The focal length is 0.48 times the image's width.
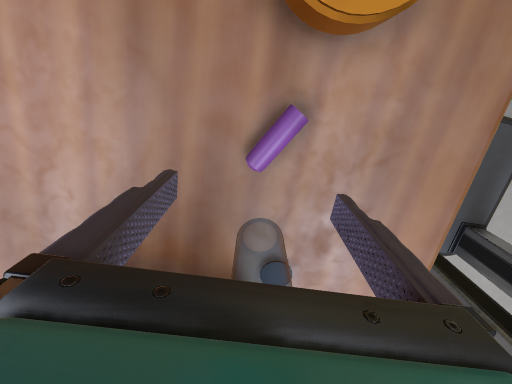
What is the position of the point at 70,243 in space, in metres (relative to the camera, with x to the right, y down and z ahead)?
(-0.071, 0.020, 0.097)

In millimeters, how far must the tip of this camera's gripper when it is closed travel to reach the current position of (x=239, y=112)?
114

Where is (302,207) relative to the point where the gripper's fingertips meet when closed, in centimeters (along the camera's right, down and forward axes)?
(5.8, 1.6, 10.8)

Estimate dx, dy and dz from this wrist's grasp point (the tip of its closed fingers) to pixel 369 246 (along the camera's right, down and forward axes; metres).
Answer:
(0.064, 0.028, -0.065)

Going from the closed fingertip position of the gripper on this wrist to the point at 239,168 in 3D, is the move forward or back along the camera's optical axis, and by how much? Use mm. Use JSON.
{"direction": "forward", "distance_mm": 90}

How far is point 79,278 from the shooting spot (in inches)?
2.69

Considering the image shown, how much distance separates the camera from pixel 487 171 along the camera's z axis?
2.984 ft

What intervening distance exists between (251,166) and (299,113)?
0.073 metres

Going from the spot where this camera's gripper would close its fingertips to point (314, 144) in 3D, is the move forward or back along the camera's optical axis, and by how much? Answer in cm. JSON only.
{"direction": "forward", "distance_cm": 8.0}

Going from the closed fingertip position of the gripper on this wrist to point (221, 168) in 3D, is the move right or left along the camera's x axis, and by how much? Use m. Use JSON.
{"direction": "left", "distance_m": 0.041}

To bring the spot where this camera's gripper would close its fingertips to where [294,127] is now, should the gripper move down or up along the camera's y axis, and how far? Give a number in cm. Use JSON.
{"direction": "up", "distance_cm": 6.9}

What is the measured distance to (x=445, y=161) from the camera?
0.295 metres

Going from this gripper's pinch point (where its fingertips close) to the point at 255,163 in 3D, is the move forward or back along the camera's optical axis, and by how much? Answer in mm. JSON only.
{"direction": "forward", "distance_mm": 62}

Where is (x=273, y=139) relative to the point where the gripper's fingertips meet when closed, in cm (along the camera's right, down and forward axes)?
(1.8, -5.7, 5.3)

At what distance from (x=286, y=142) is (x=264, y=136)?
0.079 ft

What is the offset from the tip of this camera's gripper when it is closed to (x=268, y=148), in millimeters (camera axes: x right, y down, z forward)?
(13, -48, 56)

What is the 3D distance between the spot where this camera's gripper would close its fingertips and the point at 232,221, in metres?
0.124

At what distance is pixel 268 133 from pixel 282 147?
2.1 cm

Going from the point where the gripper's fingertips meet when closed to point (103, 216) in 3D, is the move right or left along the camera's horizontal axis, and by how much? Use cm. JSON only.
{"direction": "left", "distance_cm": 7.2}

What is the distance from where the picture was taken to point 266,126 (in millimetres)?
281
